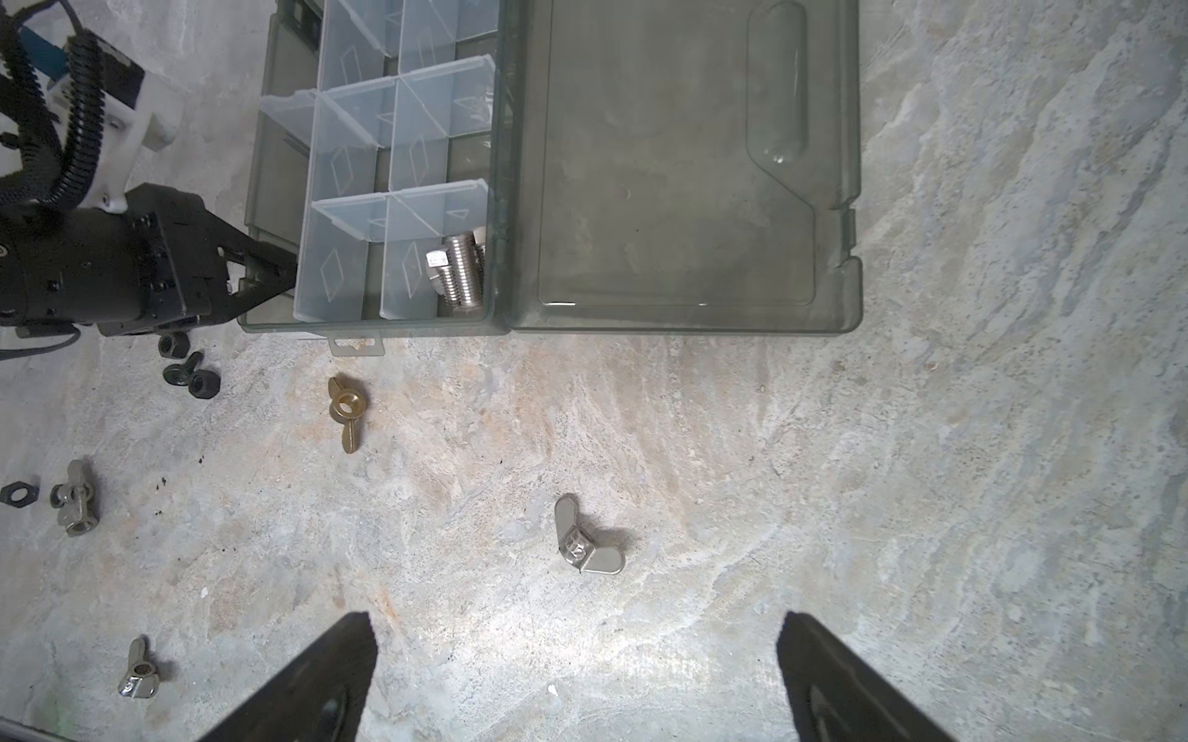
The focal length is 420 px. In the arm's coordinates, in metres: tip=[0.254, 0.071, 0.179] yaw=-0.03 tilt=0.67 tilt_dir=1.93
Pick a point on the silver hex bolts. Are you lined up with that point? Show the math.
Silver hex bolts: pixel (459, 276)
Going straight down, the gripper lands at: (648, 525)
Error right in the picture ≈ -0.125 m
Error up in the picture ≈ 0.155 m
Picture right, in the arm's axes = (cos(yaw), sin(yaw)) = (cos(-0.03), sin(-0.03)) = (1.000, -0.030)
Picture up, in the arm's axes = (-sin(yaw), cos(yaw)) = (0.030, 1.000)
Move = error right × picture right + error up × picture up = -0.125 × (1.000, -0.030) + 0.155 × (0.030, 1.000) = (-0.120, 0.159) m
Target = tip + move = (0.254, 0.071) + (-0.120, 0.159) = (0.134, 0.230) m
Distance to move = √((-0.120)² + 0.159²) = 0.199 m
Lined up (within 0.02 m)? 0.199 ≥ 0.02, so no
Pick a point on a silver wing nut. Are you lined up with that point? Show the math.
Silver wing nut: pixel (576, 550)
Going straight down, the gripper lands at: (648, 525)
Error right in the picture ≈ -0.042 m
Error up in the picture ≈ -0.012 m
Picture right, in the arm's axes = (cos(yaw), sin(yaw)) = (cos(-0.03), sin(-0.03)) = (1.000, -0.030)
Picture up, in the arm's axes = (-sin(yaw), cos(yaw)) = (0.030, 1.000)
Move = error right × picture right + error up × picture up = -0.042 × (1.000, -0.030) + (-0.012) × (0.030, 1.000) = (-0.042, -0.011) m
Target = tip + move = (0.254, 0.071) + (-0.042, -0.011) = (0.212, 0.060) m
Distance to move = √((-0.042)² + (-0.011)²) = 0.043 m
Lined up (within 0.02 m)? 0.043 ≥ 0.02, so no
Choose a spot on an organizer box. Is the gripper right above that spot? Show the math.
Organizer box: pixel (385, 326)
Going straight down, the gripper lands at: (648, 525)
Error right in the picture ≈ -0.158 m
Error up in the picture ≈ 0.116 m
Picture right, in the arm's axes = (cos(yaw), sin(yaw)) = (cos(-0.03), sin(-0.03)) = (1.000, -0.030)
Picture up, in the arm's axes = (-sin(yaw), cos(yaw)) = (0.030, 1.000)
Move = error right × picture right + error up × picture up = -0.158 × (1.000, -0.030) + 0.116 × (0.030, 1.000) = (-0.155, 0.121) m
Target = tip + move = (0.254, 0.071) + (-0.155, 0.121) = (0.099, 0.192) m
Distance to move = √((-0.155)² + 0.121²) = 0.197 m
Lined up (within 0.02 m)? 0.197 ≥ 0.02, so no
